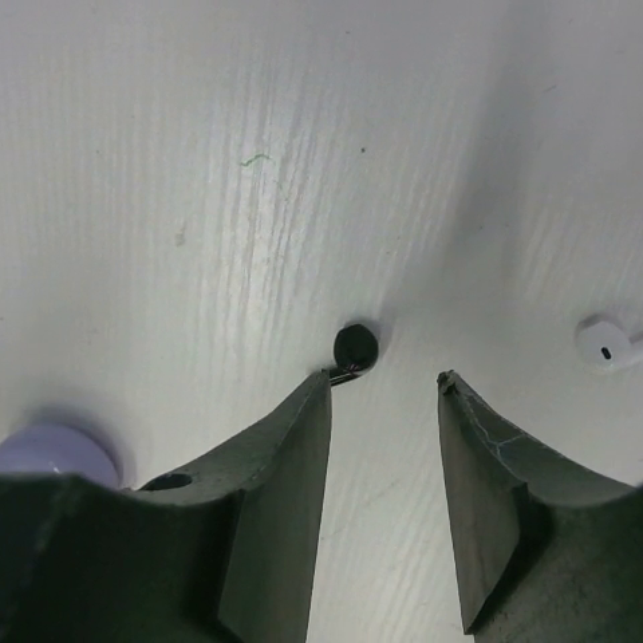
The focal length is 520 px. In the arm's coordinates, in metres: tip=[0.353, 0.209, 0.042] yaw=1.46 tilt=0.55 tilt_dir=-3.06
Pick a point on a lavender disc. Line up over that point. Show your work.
Lavender disc: pixel (50, 454)
Going straight down, the gripper lands at: (395, 340)
Offset right in the picture ≈ -0.129 m
Offset up in the picture ≈ -0.047 m
Picture right, in the arm's axes = (cos(yaw), sin(yaw)) = (cos(1.46), sin(1.46)) = (0.111, 0.994)
Picture up, in the arm's axes = (-sin(yaw), cos(yaw)) = (-0.994, 0.111)
Move = offset right × picture right + offset up × picture up = -0.129 × (0.111, 0.994) + (-0.047) × (-0.994, 0.111) = (0.032, -0.133) m
Goal = tip + move = (0.353, 0.209) + (0.032, -0.133) = (0.385, 0.076) m
Distance to move = √(0.032² + (-0.133)²) = 0.137 m
Already lined up (within 0.02 m)? 0.137 ≥ 0.02, so no
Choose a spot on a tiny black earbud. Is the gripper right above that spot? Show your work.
Tiny black earbud: pixel (354, 346)
Going straight down, the gripper lands at: (395, 340)
Offset right in the picture ≈ -0.014 m
Offset up in the picture ≈ -0.002 m
Picture right, in the arm's axes = (cos(yaw), sin(yaw)) = (cos(1.46), sin(1.46)) = (0.111, 0.994)
Picture up, in the arm's axes = (-sin(yaw), cos(yaw)) = (-0.994, 0.111)
Move = offset right × picture right + offset up × picture up = -0.014 × (0.111, 0.994) + (-0.002) × (-0.994, 0.111) = (0.000, -0.014) m
Goal = tip + move = (0.353, 0.209) + (0.000, -0.014) = (0.353, 0.195) m
Distance to move = √(0.000² + (-0.014)²) = 0.014 m
Lined up (within 0.02 m)? 0.014 < 0.02, so yes
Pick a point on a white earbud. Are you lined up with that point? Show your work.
White earbud: pixel (619, 342)
Going straight down, the gripper lands at: (395, 340)
Offset right in the picture ≈ 0.071 m
Offset up in the picture ≈ 0.005 m
Picture right, in the arm's axes = (cos(yaw), sin(yaw)) = (cos(1.46), sin(1.46)) = (0.111, 0.994)
Picture up, in the arm's axes = (-sin(yaw), cos(yaw)) = (-0.994, 0.111)
Move = offset right × picture right + offset up × picture up = 0.071 × (0.111, 0.994) + 0.005 × (-0.994, 0.111) = (0.003, 0.071) m
Goal = tip + move = (0.353, 0.209) + (0.003, 0.071) = (0.356, 0.280) m
Distance to move = √(0.003² + 0.071²) = 0.071 m
Lined up (within 0.02 m)? 0.071 ≥ 0.02, so no
